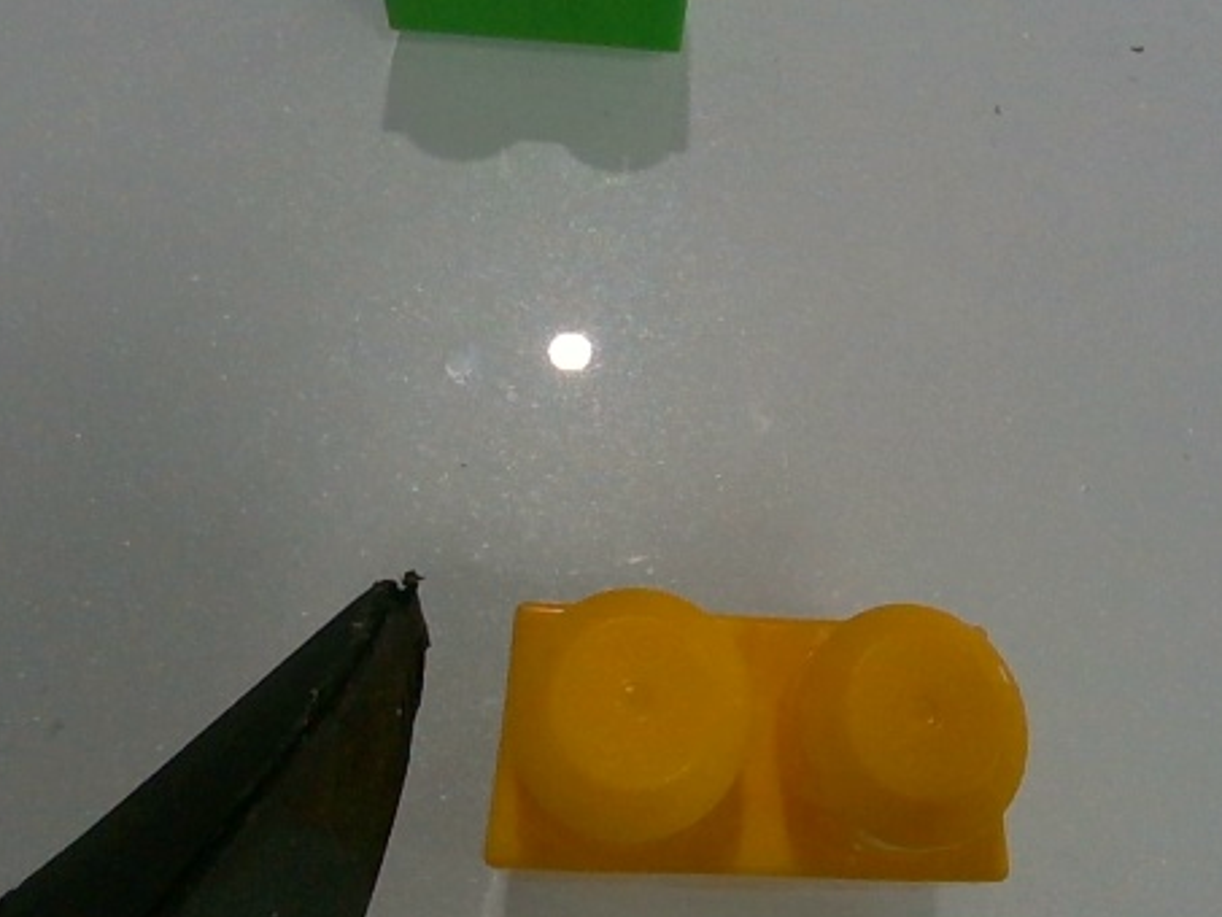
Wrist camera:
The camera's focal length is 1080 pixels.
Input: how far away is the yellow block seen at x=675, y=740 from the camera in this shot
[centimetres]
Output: 11.4 centimeters
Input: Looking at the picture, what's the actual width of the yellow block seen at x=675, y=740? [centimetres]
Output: 2.8 centimeters
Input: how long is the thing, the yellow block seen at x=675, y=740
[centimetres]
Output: 5.7 centimeters
